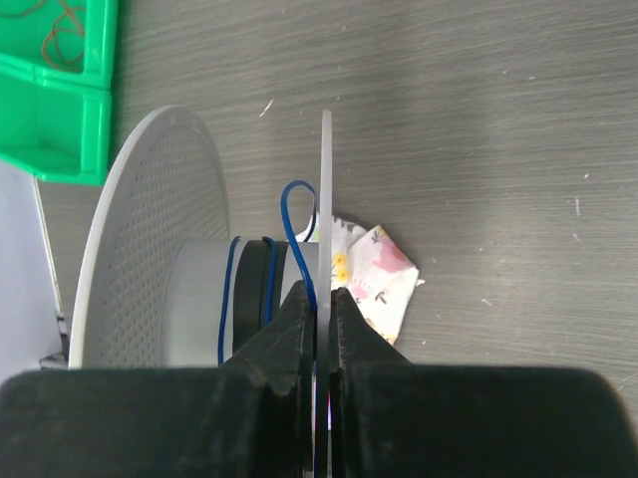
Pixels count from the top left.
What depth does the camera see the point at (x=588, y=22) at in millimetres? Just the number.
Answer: 320
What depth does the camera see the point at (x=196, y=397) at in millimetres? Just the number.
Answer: 33
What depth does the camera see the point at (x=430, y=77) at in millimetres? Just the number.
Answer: 381
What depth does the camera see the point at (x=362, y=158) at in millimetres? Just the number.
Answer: 425
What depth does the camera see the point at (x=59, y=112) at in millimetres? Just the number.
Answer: 603
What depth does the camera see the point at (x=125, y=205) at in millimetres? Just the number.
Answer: 134
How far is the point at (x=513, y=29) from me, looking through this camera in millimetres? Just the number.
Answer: 344
